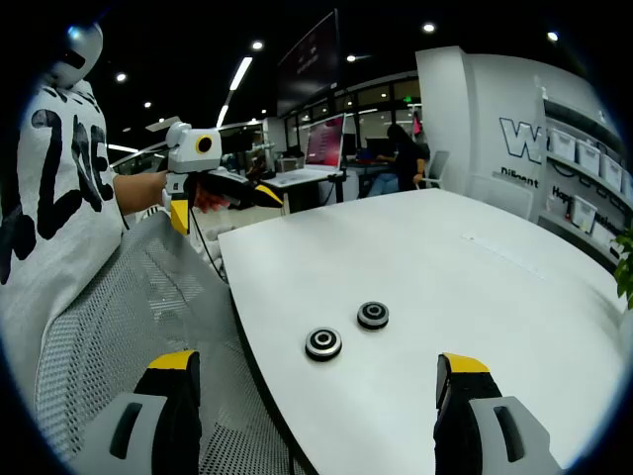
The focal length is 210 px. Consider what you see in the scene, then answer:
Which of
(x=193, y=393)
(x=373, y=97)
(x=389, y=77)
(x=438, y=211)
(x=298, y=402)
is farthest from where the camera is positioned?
(x=373, y=97)

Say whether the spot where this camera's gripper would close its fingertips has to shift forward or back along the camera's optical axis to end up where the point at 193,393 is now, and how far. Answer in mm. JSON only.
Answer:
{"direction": "back", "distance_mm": 58}

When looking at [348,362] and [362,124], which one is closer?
[348,362]

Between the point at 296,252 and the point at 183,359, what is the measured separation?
41.5cm

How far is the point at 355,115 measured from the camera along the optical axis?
11.324 ft

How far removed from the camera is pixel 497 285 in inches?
11.59

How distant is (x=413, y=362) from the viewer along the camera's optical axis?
20.8 cm

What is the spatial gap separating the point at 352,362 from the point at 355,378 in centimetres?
2.3

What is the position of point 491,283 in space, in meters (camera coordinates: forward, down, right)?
(0.303, 0.064, 0.335)

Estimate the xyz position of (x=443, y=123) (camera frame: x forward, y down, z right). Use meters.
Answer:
(1.748, -1.456, 1.421)

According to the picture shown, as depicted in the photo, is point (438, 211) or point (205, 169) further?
point (438, 211)

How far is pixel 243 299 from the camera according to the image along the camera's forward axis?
1.160 feet

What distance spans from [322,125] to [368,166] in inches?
54.78

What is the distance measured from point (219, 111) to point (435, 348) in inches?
181.89

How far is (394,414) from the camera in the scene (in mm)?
155

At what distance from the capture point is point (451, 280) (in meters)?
0.334

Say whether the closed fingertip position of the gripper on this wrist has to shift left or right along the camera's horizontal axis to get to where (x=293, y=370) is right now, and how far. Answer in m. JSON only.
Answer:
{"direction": "left", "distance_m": 0.035}

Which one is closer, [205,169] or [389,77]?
[205,169]

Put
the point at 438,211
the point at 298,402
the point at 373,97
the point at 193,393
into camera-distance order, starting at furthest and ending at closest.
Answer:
1. the point at 373,97
2. the point at 438,211
3. the point at 298,402
4. the point at 193,393

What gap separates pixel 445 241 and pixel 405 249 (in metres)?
0.131

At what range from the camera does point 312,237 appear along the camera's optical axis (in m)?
0.567

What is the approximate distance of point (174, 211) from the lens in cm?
20.8

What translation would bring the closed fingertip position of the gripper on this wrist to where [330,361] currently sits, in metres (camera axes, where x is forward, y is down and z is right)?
(0.104, 0.073, 0.010)

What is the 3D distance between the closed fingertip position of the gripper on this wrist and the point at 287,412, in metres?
0.122

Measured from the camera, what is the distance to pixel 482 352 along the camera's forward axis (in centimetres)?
18.9

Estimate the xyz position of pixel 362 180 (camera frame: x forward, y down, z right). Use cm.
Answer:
(208.5, -73.8, 45.7)

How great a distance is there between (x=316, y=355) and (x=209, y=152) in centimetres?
30.2
